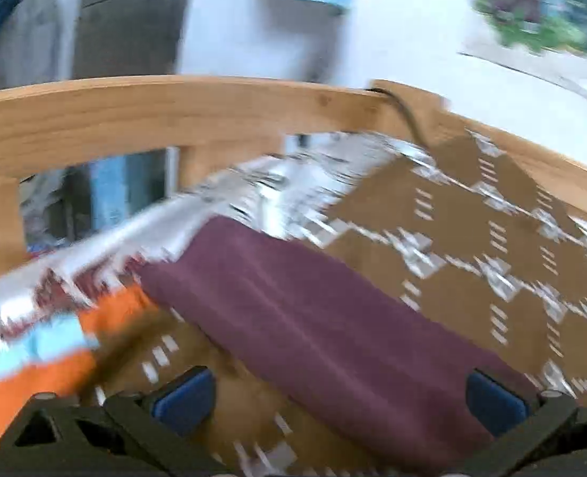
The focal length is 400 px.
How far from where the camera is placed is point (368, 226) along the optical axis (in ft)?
0.85

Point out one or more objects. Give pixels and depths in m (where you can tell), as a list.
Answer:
- maroon garment (337, 331)
- wooden bed rail (151, 113)
- brown bedspread (496, 246): 0.245 m

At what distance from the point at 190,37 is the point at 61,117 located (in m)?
0.81

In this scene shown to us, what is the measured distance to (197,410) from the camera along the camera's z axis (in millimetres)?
120

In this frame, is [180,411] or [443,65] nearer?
[180,411]

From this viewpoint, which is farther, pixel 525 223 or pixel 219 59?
pixel 219 59

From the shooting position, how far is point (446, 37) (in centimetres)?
50.6

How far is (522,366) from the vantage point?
0.675ft

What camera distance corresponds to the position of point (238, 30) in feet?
2.49

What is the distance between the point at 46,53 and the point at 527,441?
1.92 metres

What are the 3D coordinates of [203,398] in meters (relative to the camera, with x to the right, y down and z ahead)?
(-0.031, 0.053, 0.123)

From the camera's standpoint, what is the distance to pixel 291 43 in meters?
0.69

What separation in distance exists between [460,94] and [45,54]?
167.7 centimetres

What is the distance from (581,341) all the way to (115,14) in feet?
4.77

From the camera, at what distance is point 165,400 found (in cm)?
10.1

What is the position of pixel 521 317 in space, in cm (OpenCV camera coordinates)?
(14.7, 5.0, 22.2)

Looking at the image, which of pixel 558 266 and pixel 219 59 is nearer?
pixel 558 266

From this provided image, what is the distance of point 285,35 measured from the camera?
2.258 feet
